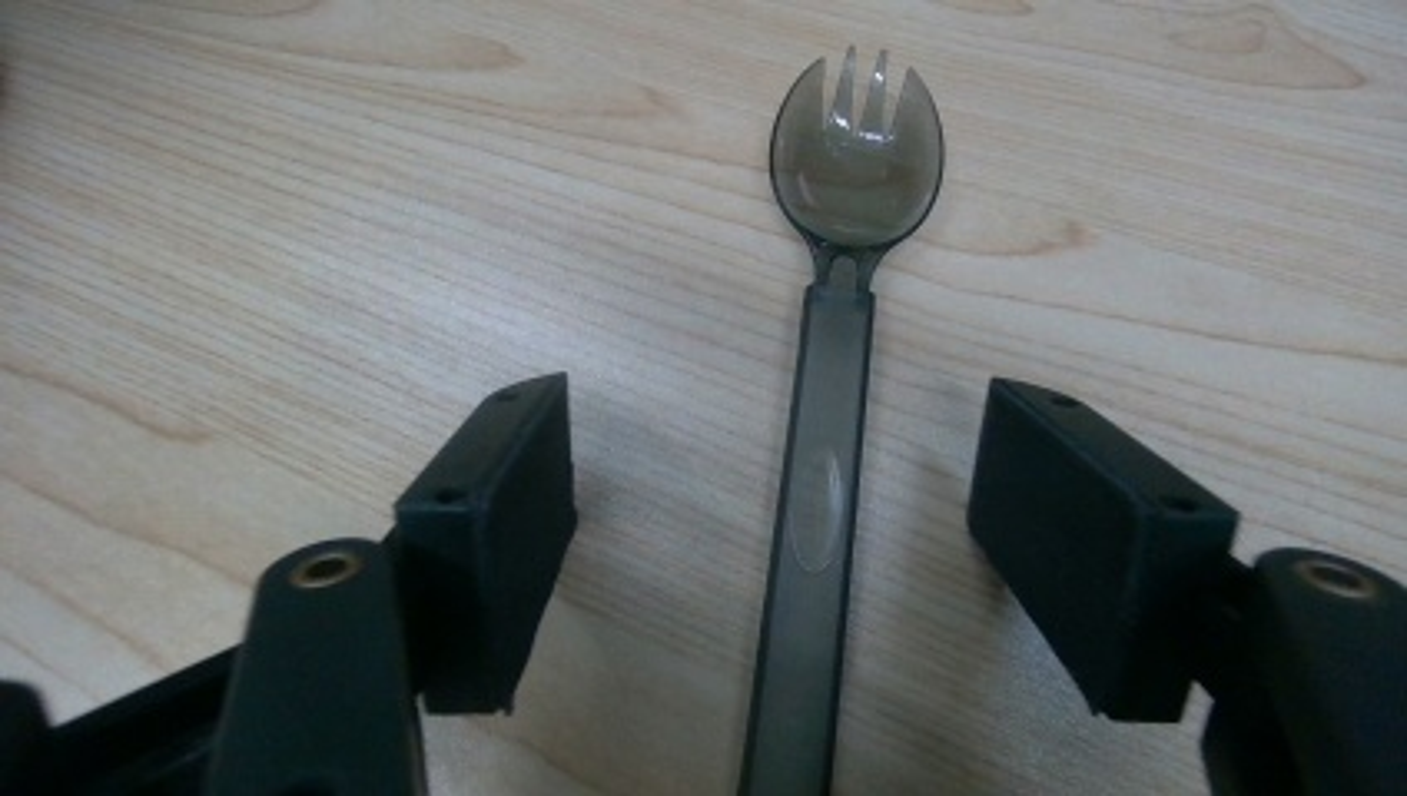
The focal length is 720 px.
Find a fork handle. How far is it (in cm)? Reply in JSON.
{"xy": [788, 754], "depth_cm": 9.2}
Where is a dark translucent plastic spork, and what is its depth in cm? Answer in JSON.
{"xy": [857, 174], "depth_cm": 12.7}
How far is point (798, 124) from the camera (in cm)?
13.2
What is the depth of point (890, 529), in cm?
10.6
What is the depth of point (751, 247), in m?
0.129
